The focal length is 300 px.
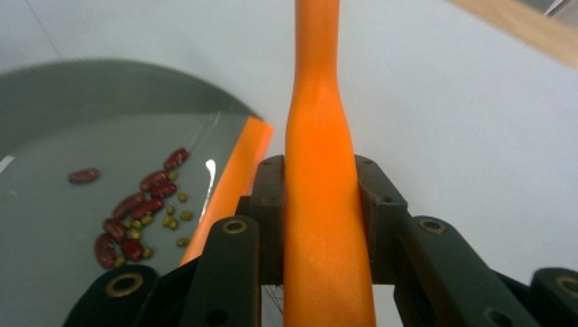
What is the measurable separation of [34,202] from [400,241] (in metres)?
0.178

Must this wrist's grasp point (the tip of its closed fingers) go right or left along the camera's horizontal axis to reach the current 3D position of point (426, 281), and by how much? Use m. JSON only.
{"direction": "right", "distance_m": 0.019}

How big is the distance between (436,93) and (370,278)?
170mm

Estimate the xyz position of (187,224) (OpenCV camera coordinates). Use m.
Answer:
(-0.051, 0.030, 0.150)

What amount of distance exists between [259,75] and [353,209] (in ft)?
0.481

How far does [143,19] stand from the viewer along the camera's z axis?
0.231 metres

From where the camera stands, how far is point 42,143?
0.171 m

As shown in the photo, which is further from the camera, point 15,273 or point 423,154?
point 423,154

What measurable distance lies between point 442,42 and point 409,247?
0.716 feet

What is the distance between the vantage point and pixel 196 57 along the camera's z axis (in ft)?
0.694

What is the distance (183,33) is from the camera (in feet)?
0.737

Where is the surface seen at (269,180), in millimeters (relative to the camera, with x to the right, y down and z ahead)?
(-6, 5, 92)

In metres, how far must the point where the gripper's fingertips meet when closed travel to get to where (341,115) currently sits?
0.029

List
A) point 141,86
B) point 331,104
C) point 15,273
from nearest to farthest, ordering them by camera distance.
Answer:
point 331,104
point 15,273
point 141,86

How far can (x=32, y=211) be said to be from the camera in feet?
0.493

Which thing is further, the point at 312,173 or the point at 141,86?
the point at 141,86

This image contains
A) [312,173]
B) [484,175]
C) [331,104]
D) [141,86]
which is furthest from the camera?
[141,86]

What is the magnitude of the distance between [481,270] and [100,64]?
0.242 meters

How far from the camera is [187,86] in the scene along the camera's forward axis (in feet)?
0.646

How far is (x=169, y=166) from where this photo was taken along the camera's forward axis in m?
0.166

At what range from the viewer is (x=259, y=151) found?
17.2cm

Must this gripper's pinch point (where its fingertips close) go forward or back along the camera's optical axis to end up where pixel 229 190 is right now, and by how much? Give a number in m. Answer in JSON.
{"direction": "forward", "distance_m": 0.045}

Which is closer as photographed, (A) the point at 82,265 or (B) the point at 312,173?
(B) the point at 312,173

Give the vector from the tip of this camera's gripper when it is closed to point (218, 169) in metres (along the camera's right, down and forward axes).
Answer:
(-0.048, -0.005, 0.054)

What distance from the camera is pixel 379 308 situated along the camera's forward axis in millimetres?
119

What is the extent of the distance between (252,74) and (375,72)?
0.285ft

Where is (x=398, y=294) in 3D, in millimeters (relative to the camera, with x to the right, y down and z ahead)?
(29, 34, 76)
